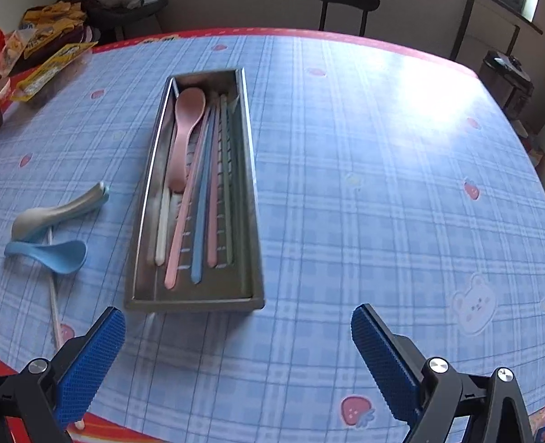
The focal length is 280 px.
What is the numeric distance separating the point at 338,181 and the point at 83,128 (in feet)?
1.149

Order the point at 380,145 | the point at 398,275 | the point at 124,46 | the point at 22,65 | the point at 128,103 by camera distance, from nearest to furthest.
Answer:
the point at 398,275 < the point at 380,145 < the point at 128,103 < the point at 124,46 < the point at 22,65

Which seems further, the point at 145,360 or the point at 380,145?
the point at 380,145

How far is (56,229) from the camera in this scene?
0.783 feet

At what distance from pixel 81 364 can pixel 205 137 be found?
275mm

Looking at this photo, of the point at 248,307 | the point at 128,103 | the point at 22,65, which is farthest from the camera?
the point at 22,65

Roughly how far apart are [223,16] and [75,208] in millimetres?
1175

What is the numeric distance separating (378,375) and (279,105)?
321 millimetres

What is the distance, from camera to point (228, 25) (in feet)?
3.380

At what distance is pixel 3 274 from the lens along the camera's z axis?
20.6cm

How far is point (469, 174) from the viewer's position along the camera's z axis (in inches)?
11.42

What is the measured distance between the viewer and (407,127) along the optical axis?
324mm

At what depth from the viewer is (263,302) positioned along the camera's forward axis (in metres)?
0.173

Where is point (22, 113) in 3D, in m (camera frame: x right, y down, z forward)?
(-0.496, -0.229, 0.364)

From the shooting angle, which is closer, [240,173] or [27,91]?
[240,173]

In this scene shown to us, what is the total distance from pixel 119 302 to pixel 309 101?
0.319m

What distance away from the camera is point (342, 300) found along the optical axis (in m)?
0.216

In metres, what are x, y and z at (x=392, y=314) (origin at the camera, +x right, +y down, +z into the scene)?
(0.102, 0.075, 0.210)

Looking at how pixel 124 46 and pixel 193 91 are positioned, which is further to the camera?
pixel 124 46

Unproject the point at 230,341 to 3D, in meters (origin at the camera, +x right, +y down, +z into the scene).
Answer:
(-0.031, 0.092, 0.197)

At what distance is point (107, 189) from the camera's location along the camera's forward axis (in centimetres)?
24.4

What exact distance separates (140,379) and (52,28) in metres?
1.073

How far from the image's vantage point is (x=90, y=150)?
29.8 cm
